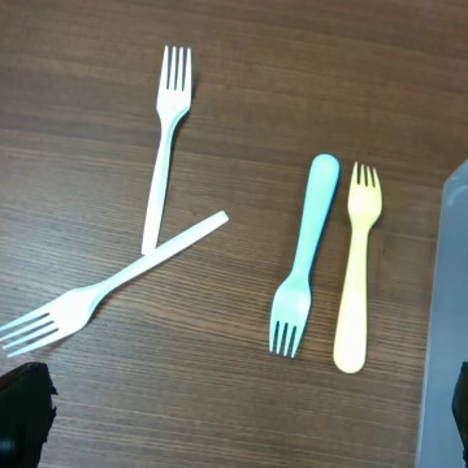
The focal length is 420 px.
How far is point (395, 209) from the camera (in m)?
0.329
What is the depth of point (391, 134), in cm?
35.1
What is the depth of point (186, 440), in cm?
26.5
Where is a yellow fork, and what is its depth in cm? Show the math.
Position in the image: (365, 189)
Edges: (348, 372), (368, 167)
Size in pixels = √((368 − 348)² + (372 − 167)²) = 206 px
Actual size ≈ 15.8 cm
Distance = focal length × actual size ÷ size in pixels = 420 × 15.8 ÷ 206 = 32.2 cm
